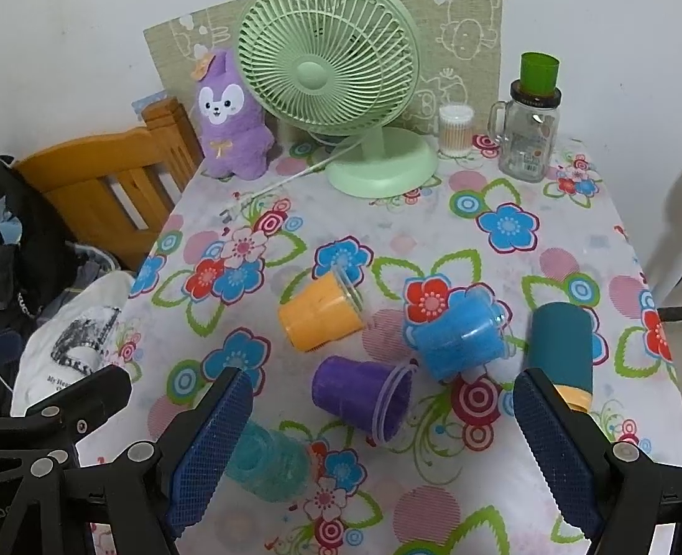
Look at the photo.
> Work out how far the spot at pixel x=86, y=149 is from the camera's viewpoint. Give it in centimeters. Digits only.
68.8
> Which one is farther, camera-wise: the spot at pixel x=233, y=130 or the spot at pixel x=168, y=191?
spot at pixel x=168, y=191
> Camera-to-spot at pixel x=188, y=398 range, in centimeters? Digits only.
40.3
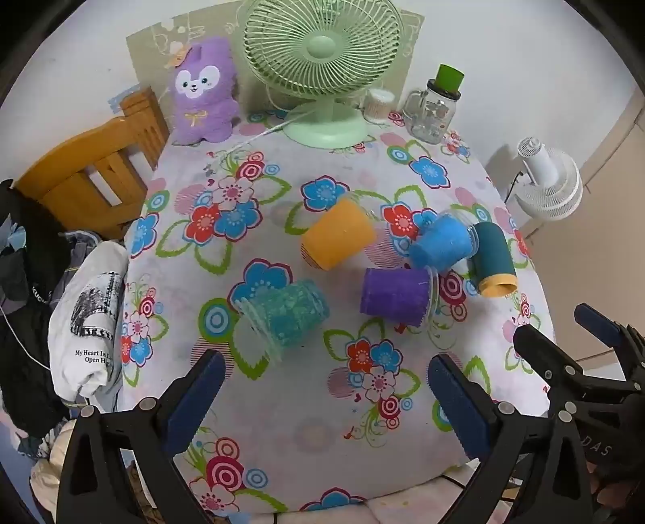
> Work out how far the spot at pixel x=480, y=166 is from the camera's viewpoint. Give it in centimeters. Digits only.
45.8
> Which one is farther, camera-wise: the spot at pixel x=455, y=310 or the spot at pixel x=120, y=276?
spot at pixel x=120, y=276
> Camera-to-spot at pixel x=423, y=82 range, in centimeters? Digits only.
42.7
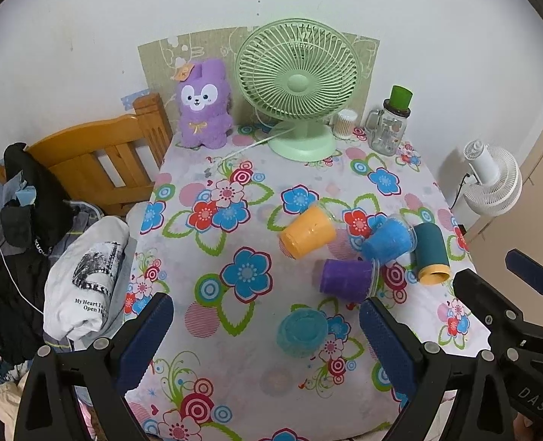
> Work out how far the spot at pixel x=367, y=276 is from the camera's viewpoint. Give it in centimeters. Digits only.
30.1
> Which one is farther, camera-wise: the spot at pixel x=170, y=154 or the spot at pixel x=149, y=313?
spot at pixel x=170, y=154
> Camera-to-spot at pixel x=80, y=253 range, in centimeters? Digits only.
49.8
